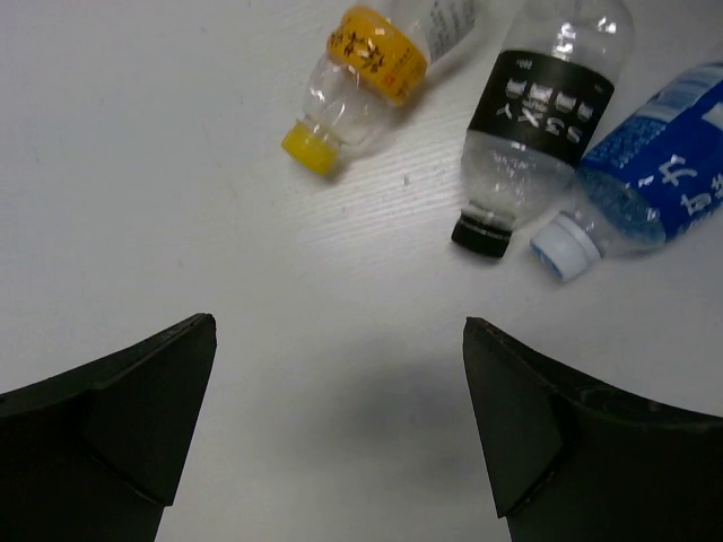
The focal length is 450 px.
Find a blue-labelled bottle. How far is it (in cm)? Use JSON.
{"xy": [649, 183], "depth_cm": 20.2}
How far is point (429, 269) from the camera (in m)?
0.281
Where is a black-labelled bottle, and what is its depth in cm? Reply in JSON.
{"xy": [550, 85], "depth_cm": 20.8}
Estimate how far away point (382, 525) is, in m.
0.290
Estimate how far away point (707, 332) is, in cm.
25.1
